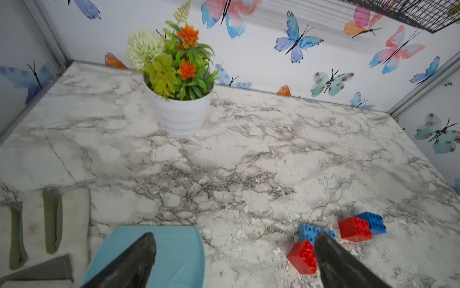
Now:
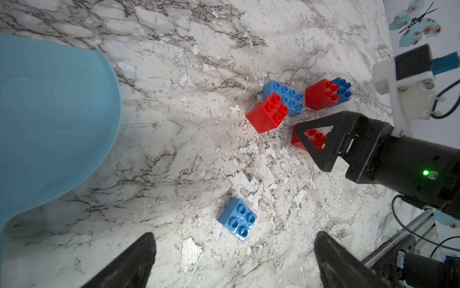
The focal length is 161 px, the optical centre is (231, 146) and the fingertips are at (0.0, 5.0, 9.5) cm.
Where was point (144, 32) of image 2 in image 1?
[217, 205]
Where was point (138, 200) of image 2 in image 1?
out of view
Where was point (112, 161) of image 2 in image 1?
out of view
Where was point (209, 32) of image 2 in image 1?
[254, 194]
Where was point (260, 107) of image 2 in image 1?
[296, 254]
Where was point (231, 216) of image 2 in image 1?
out of view
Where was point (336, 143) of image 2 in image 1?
out of view
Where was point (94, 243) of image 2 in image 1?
out of view
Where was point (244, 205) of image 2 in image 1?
out of view
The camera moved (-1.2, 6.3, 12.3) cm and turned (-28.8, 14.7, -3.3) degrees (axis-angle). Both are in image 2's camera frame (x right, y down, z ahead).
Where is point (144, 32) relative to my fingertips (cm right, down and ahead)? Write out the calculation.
Match in image 1: (217, 205)
Lens distortion: small, but non-square pixels can throw off triangulation
Depth ≈ 17.9 cm
Right of the camera ≈ -9.7 cm
Down from the camera ≈ -11.9 cm
From the fingertips = (right, down, depth) - fingertips = (-9.7, -11.9, 17.9) - (0.0, 5.0, 9.5) = (-9.7, -16.9, 8.4) cm
Between the fingers? no
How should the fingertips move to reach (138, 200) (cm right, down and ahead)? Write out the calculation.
Match in image 1: out of view, so can't triangulate
Depth ≈ 15.9 cm
Right of the camera ≈ -9.2 cm
Down from the camera ≈ 5.0 cm
From the fingertips = (right, down, depth) - fingertips = (-9.2, 5.0, 15.9) - (0.0, 5.0, 9.5) = (-9.2, 0.0, 6.4) cm
Between the fingers? no
